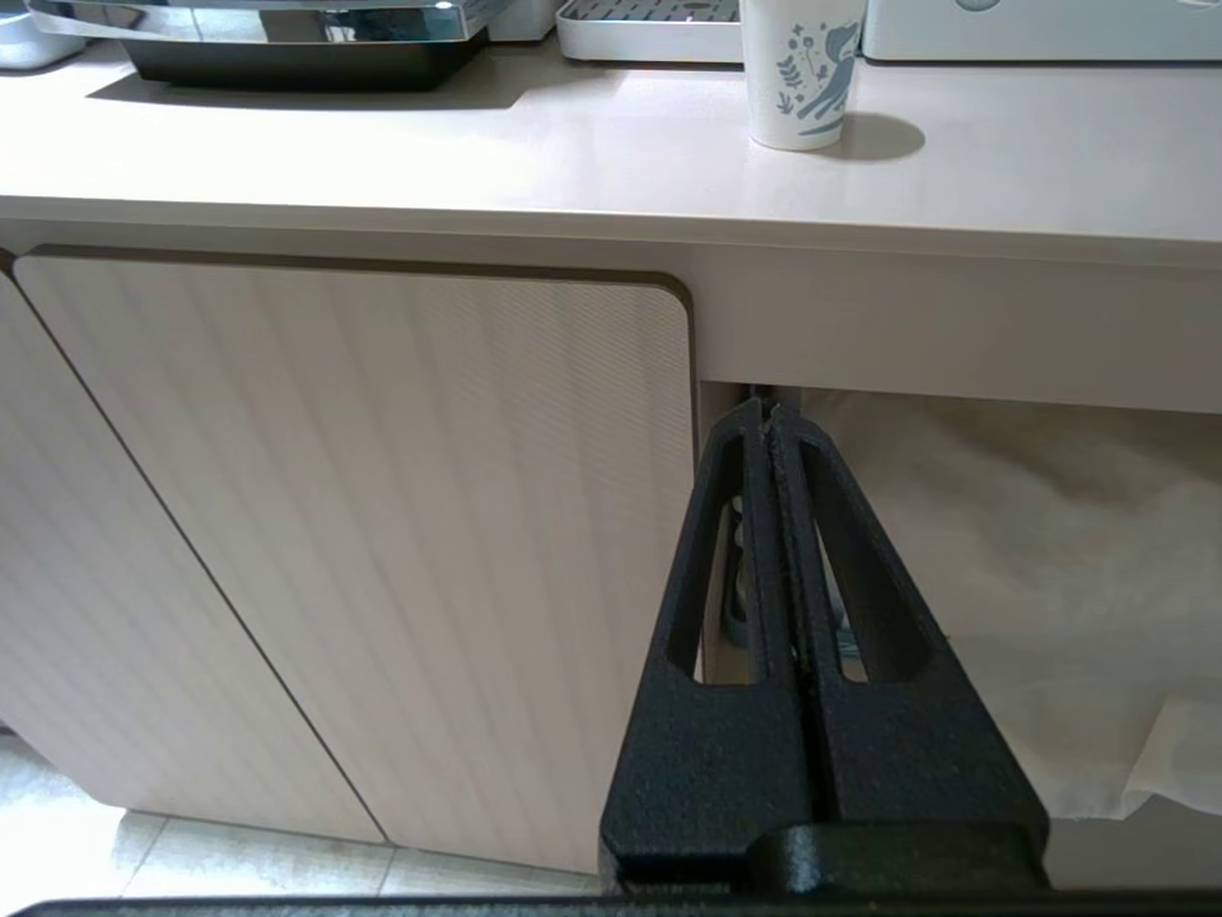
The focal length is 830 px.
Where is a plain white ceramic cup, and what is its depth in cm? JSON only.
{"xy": [803, 106], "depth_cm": 44.4}
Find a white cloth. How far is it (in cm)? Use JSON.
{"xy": [1211, 581], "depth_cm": 66.2}
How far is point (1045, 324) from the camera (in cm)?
42.5
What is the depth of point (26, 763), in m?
1.16
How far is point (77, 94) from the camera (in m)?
0.57
